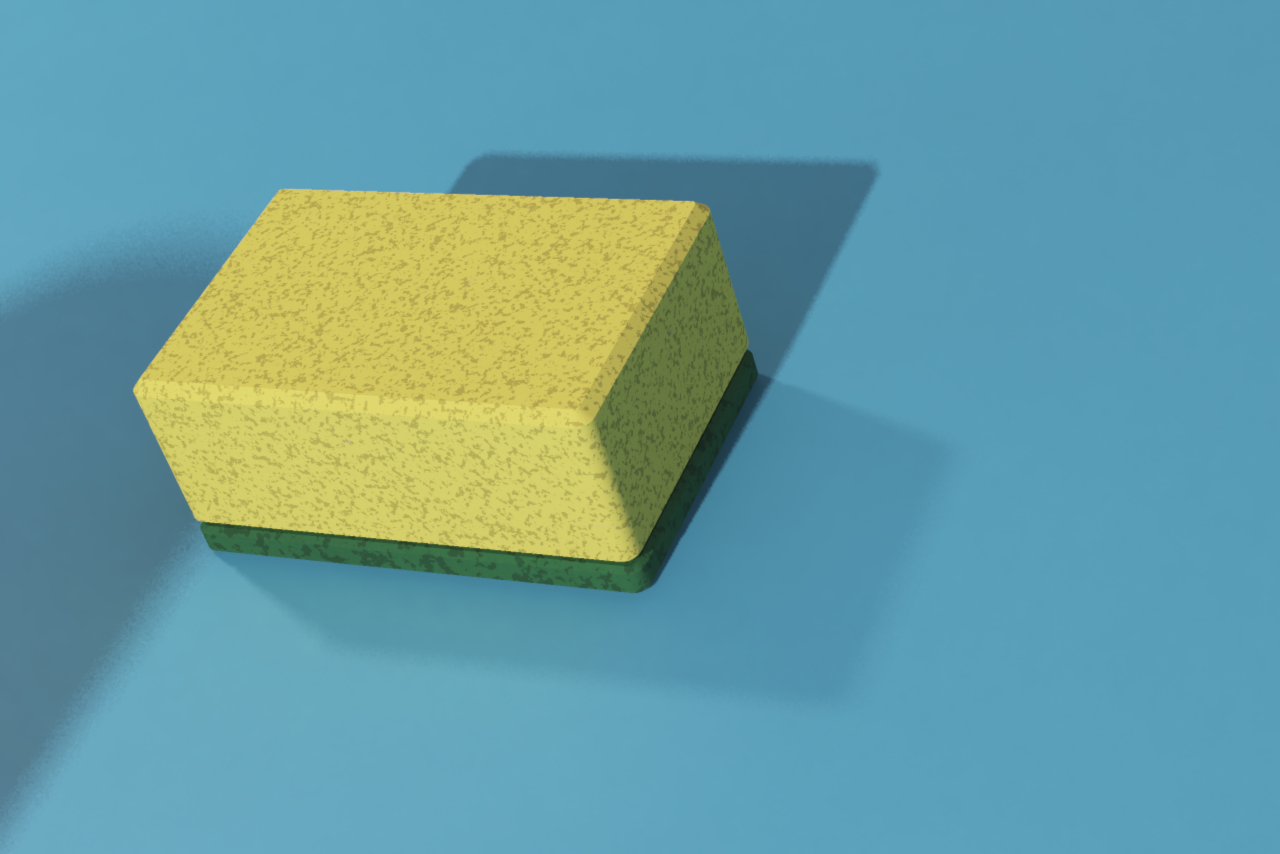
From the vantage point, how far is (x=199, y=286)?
1.732 ft

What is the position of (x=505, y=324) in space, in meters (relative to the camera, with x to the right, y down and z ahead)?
(-0.021, -0.016, 0.427)

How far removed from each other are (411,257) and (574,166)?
8.6cm

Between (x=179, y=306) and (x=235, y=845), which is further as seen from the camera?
(x=179, y=306)

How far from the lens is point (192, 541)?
468 mm

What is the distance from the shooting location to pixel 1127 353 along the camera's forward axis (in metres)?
0.443

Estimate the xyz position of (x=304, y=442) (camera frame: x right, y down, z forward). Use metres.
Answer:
(-0.054, 0.002, 0.433)

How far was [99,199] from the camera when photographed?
56.3 centimetres

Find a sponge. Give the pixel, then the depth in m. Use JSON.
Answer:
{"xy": [456, 384], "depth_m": 0.418}

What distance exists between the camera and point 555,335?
1.381ft

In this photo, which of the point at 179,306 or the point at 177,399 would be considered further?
the point at 179,306

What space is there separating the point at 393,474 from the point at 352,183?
127mm

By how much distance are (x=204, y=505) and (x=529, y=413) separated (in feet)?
0.245

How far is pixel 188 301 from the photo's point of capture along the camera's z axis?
1.722 ft

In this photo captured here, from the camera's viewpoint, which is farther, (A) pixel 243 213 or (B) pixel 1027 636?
(A) pixel 243 213

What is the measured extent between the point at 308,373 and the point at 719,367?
0.224ft

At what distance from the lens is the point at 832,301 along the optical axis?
473 millimetres

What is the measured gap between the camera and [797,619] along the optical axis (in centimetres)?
41.5
